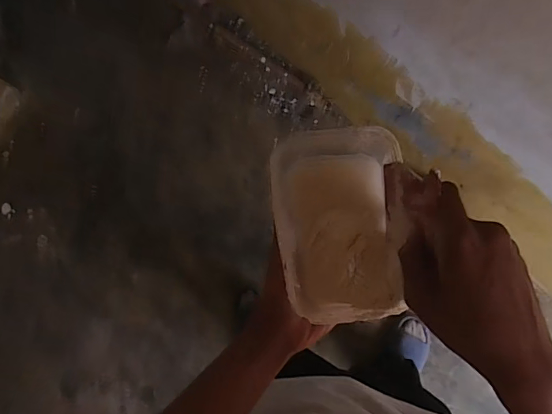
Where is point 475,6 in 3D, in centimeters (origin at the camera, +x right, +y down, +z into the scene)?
(27.6, -27.7, 61.9)

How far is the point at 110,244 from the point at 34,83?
1.976ft

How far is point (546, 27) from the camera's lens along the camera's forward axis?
0.563 m

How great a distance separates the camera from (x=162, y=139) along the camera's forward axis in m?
1.519

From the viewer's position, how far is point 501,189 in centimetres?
101.7

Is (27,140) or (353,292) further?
(27,140)

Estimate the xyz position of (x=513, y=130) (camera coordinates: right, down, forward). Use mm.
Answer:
(428, -139, 806)

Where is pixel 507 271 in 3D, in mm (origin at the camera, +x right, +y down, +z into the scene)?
(153, 43, 296)

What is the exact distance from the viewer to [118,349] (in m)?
1.387

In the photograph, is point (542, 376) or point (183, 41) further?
point (183, 41)

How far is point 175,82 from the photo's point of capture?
1.530m

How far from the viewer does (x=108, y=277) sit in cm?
143.4

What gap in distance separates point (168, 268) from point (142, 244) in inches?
4.44

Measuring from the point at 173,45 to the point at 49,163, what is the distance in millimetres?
567

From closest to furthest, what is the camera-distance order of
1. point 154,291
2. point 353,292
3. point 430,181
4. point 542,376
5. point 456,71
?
1. point 542,376
2. point 430,181
3. point 353,292
4. point 456,71
5. point 154,291

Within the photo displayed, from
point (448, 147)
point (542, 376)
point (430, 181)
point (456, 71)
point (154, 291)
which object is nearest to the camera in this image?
point (542, 376)

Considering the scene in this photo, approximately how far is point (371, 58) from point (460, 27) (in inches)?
14.64

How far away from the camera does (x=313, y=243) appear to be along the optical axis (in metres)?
0.439

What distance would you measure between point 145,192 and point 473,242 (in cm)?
132.0

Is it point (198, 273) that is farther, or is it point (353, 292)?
point (198, 273)

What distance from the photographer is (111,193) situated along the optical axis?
4.867ft

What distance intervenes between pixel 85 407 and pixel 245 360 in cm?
119.2

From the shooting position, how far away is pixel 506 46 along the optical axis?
631 millimetres
